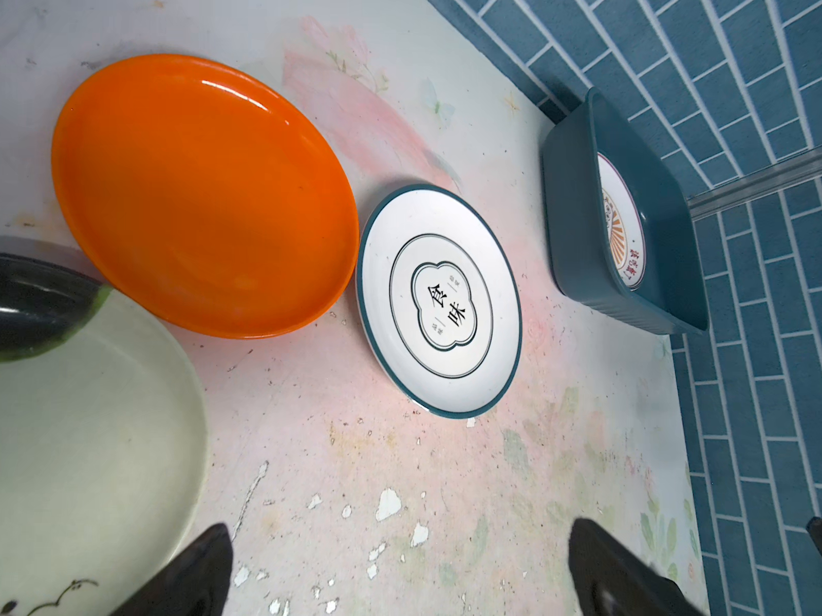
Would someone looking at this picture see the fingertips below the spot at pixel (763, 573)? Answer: no
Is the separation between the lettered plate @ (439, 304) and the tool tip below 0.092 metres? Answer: no
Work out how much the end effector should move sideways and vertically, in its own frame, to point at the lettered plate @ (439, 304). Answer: right: 0.037 metres and down: 0.022 metres
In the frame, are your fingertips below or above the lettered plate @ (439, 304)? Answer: below
